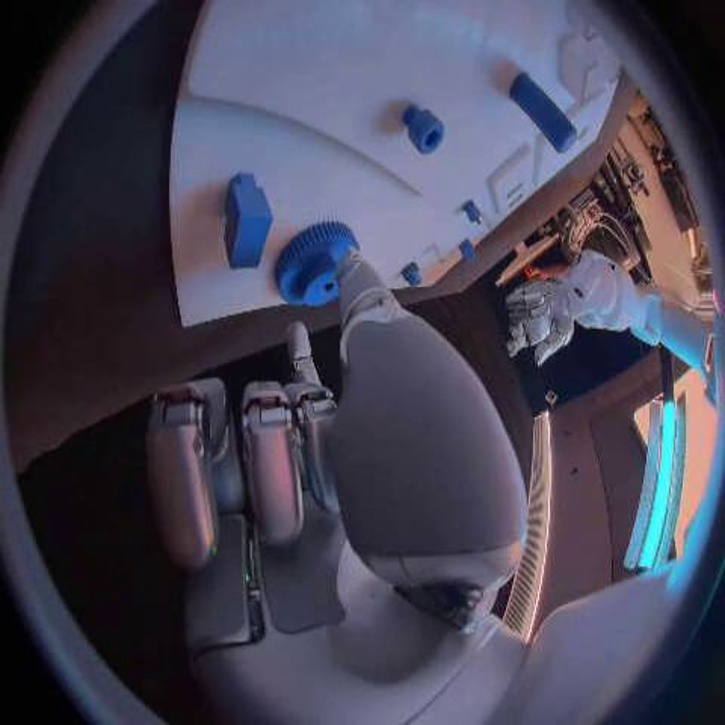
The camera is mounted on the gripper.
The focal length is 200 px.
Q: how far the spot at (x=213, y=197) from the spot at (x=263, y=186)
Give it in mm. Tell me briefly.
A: Roughly 22 millimeters.
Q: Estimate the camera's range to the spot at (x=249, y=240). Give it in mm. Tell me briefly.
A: Looks like 62 millimeters.
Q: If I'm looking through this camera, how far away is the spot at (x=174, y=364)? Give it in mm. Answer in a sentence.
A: That's 137 millimeters.
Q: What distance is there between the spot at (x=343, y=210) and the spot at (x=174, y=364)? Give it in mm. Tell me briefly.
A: roughly 173 millimeters
